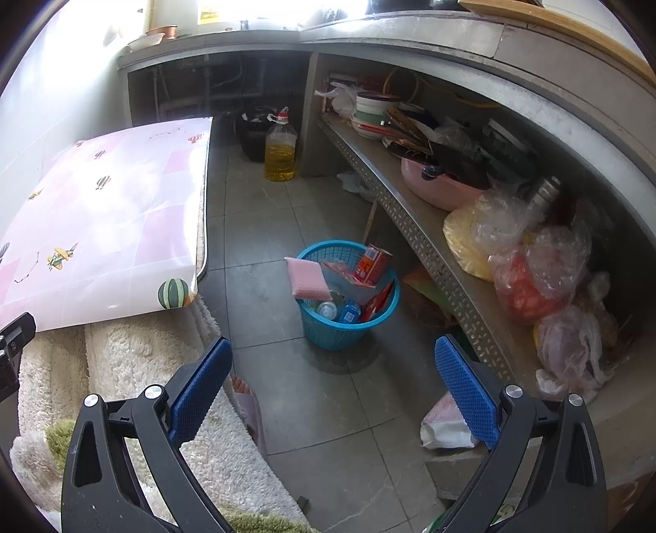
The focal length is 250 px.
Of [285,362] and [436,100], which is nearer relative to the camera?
[285,362]

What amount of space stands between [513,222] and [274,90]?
4.874 ft

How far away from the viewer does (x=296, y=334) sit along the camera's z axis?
2.279 feet

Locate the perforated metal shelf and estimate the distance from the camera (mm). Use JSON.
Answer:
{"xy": [414, 229], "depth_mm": 518}

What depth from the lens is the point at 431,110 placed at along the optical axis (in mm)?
945

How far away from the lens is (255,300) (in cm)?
74.3

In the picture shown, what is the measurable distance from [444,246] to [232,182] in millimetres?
1070

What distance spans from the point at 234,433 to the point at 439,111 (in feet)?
4.086

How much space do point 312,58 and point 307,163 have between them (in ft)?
1.798

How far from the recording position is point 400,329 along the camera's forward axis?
75.7cm

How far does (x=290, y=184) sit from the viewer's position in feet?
3.907

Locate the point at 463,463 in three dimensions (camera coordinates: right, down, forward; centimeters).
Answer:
(32.5, 49.0, 43.0)

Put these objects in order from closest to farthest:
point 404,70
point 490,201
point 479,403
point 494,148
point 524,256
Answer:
point 479,403 → point 524,256 → point 490,201 → point 494,148 → point 404,70

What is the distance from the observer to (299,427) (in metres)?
0.527

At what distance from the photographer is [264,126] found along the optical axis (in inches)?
44.00

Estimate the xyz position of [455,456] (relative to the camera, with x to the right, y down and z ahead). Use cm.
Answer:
(30.8, 47.9, 45.8)

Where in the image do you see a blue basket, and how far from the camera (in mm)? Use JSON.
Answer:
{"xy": [349, 303], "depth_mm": 563}

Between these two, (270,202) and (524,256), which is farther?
(270,202)

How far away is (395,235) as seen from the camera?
3.389 ft
